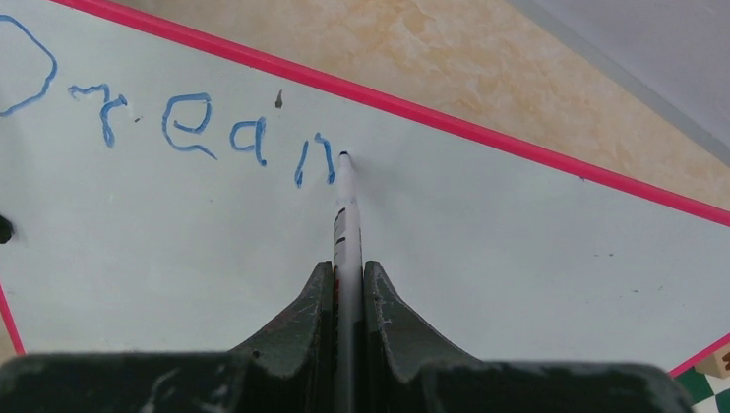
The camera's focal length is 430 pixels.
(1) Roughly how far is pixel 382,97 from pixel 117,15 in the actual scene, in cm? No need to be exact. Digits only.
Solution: 10
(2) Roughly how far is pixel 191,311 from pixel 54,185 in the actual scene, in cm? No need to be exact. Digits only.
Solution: 10
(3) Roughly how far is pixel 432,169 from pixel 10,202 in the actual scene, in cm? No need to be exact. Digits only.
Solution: 21
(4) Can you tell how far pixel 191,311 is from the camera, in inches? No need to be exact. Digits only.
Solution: 10
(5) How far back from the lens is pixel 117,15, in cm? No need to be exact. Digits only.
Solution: 15
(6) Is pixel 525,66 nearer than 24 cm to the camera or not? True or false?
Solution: false
